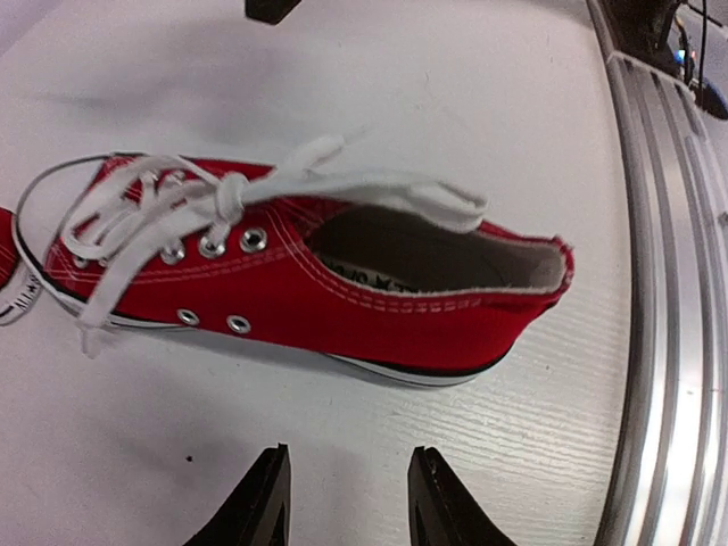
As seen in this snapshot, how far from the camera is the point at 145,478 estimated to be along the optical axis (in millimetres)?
136

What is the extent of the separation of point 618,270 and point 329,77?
0.717 ft

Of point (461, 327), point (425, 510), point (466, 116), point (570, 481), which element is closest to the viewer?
point (425, 510)

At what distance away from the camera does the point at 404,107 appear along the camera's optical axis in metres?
0.231

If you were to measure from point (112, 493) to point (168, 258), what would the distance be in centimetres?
11.5

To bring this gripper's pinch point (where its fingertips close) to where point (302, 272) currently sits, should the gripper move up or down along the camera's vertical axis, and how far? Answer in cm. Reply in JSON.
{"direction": "up", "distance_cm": 5.0}

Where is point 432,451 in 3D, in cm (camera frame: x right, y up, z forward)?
(1.9, -4.6, 8.7)

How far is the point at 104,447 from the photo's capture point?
140mm

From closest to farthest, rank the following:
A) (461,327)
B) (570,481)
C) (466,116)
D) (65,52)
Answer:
1. (461,327)
2. (570,481)
3. (466,116)
4. (65,52)

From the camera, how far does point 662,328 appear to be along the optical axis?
15.5cm

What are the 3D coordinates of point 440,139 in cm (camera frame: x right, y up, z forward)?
(5.1, 7.5, 21.8)

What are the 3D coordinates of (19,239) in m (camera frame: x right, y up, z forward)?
(-0.161, 0.013, 0.138)

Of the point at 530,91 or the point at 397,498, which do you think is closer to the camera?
the point at 397,498

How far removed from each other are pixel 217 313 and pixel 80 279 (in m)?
0.067

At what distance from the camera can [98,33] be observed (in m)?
0.300

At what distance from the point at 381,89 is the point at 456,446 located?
0.215m

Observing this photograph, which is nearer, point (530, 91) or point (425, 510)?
point (425, 510)

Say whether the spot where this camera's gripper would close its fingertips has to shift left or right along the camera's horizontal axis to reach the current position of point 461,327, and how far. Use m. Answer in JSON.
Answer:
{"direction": "right", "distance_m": 0.031}

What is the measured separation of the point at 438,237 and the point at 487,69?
199 millimetres

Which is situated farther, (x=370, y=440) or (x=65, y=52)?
(x=65, y=52)

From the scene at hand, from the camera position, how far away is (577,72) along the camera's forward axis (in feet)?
0.858

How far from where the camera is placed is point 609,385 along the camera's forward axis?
0.155m

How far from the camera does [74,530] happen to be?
0.395ft

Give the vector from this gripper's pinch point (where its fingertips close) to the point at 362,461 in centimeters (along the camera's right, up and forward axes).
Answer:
(0.3, -2.7, 5.0)

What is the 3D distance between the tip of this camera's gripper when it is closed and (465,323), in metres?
0.050

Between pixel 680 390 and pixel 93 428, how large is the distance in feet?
0.944

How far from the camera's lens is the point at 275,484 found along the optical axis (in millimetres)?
75
